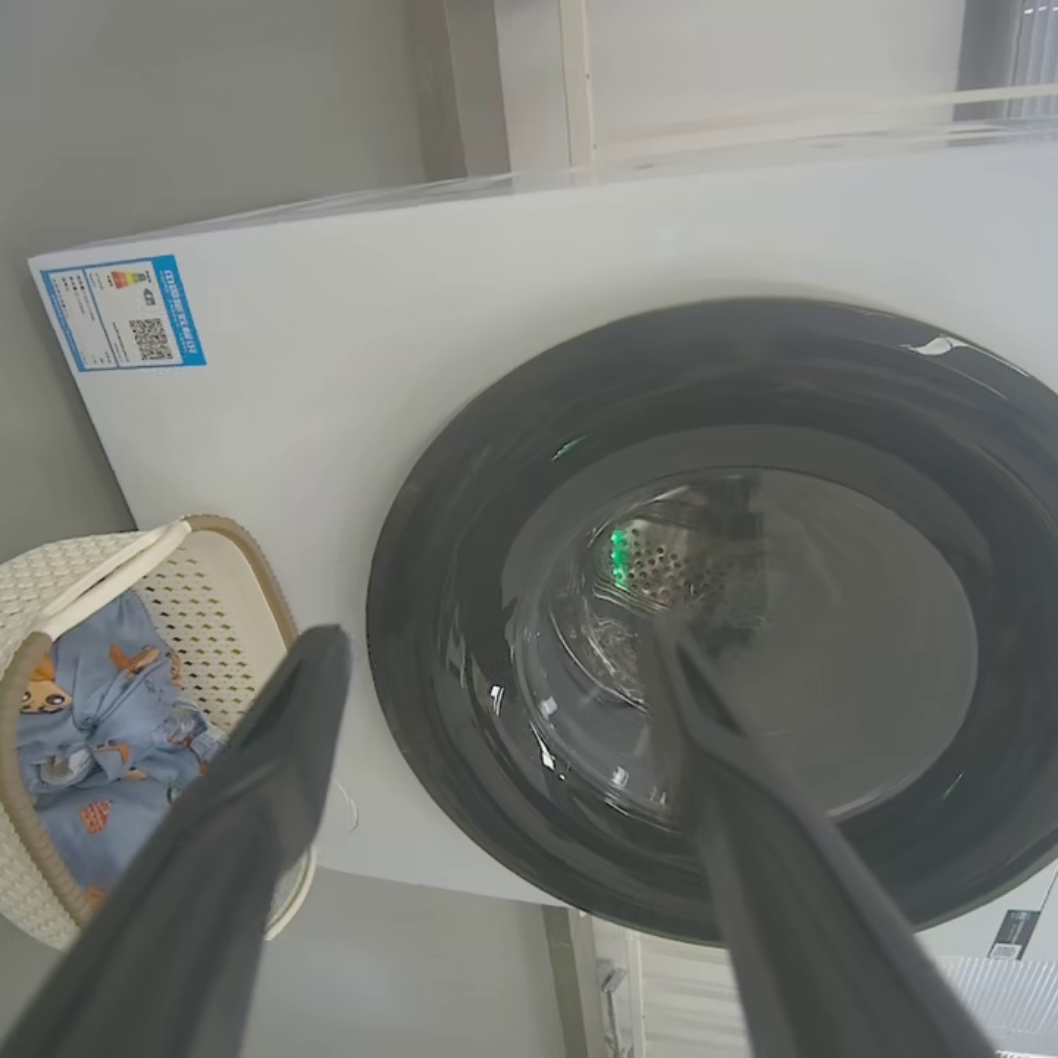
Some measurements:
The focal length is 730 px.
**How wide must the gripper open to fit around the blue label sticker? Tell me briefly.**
I'd estimate 0.06 metres.

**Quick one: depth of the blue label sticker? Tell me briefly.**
Its depth is about 0.45 metres.

